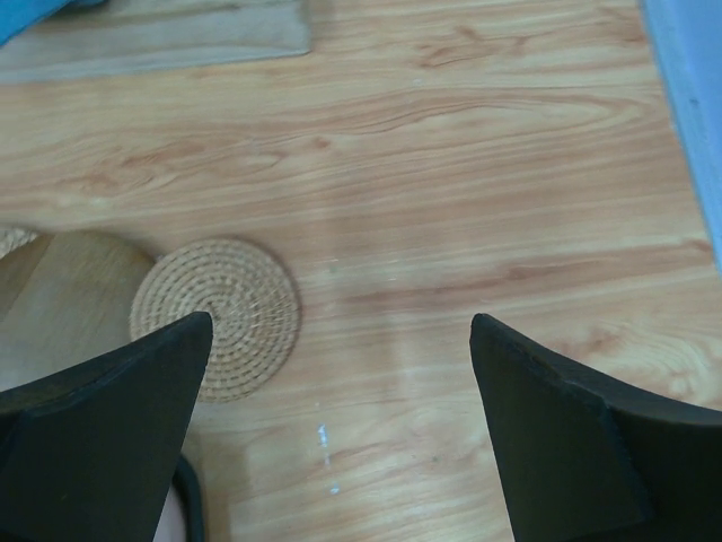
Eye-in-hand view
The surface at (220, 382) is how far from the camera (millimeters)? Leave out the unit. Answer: 271
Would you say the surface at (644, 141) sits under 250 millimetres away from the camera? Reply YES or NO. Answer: NO
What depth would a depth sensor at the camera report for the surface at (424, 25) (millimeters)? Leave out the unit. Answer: 323
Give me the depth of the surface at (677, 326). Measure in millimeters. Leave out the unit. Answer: 297
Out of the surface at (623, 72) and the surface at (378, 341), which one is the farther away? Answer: surface at (623, 72)
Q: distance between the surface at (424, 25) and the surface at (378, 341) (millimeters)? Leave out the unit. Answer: 233
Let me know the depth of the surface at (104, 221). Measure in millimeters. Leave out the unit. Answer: 283
